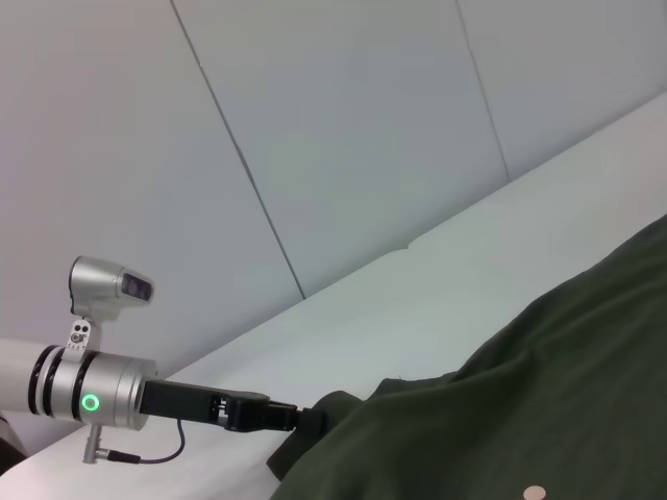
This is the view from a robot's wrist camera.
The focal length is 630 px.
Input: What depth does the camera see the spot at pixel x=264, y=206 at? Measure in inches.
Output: It's roughly 33.7 in from the lens.
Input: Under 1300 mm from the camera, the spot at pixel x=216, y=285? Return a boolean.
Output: True
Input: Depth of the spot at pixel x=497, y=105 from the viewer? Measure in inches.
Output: I'd estimate 38.5 in.
